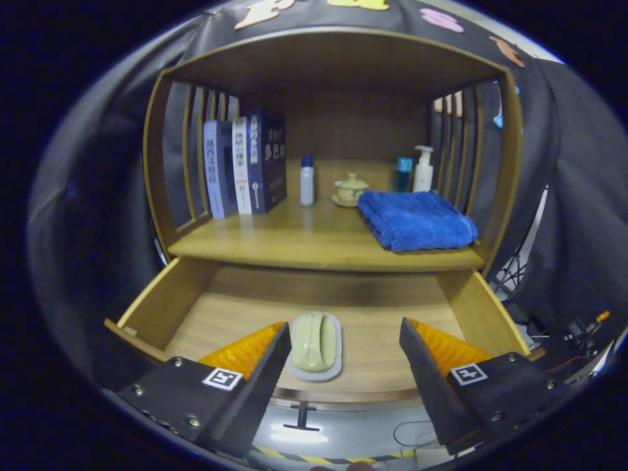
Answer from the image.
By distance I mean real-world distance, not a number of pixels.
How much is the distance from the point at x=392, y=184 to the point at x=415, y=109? 0.259 m.
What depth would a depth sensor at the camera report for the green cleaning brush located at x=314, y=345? 0.248 m.
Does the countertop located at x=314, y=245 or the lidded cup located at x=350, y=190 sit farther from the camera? The lidded cup.
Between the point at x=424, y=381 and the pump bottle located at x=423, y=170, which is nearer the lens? The point at x=424, y=381.
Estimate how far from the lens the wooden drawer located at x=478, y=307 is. 0.230 m.
